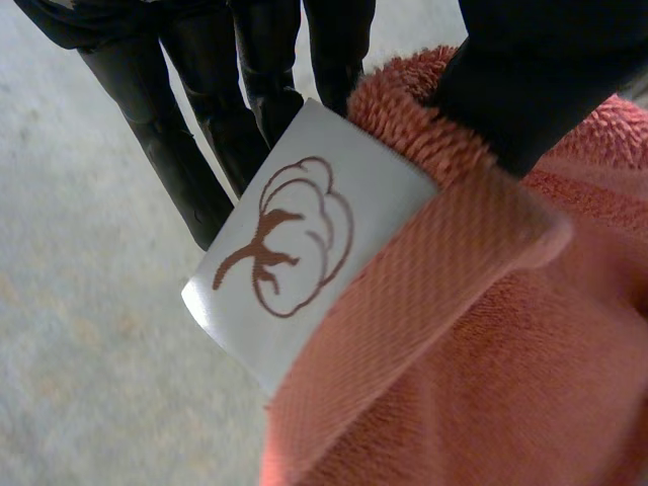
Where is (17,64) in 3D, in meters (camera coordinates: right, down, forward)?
(-0.539, -0.320, 0.693)

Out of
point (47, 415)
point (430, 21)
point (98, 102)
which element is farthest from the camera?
point (430, 21)

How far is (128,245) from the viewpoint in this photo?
68.0 cm

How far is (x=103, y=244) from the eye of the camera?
67.2cm

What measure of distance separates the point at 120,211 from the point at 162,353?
0.842 feet

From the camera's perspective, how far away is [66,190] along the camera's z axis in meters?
0.673

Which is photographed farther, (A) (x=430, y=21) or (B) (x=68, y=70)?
(A) (x=430, y=21)

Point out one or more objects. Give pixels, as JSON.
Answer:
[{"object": "white label", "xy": [295, 244]}]

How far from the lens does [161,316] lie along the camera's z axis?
2.206 ft

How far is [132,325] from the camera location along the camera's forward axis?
660mm

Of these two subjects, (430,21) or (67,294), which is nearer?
(67,294)

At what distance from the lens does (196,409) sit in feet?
2.163

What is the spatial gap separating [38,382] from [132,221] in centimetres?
28.9

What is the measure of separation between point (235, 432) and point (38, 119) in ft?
2.089

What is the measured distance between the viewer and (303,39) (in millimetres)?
831

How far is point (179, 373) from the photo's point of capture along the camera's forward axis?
2.177 feet

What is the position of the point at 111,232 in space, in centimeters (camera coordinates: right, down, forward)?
(-36.6, -2.4, 67.8)

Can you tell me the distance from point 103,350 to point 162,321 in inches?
3.92
